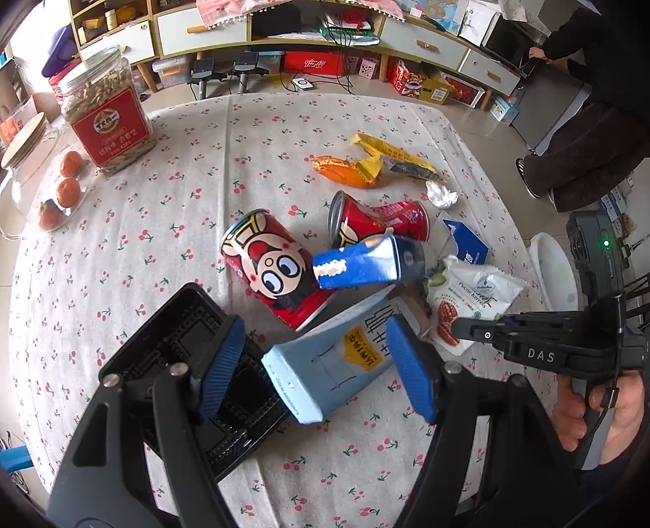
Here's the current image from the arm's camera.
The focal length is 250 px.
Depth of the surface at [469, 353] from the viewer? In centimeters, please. Around 19.8 cm.
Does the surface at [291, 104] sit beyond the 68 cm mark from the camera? no
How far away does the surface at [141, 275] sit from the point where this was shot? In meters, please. 0.186 m or so.
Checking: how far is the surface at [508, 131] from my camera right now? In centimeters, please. Looks like 110.4 cm.
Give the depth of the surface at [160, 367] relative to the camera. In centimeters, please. 15.4 cm.
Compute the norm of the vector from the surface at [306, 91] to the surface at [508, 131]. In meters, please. Somewhere around 1.317 m.
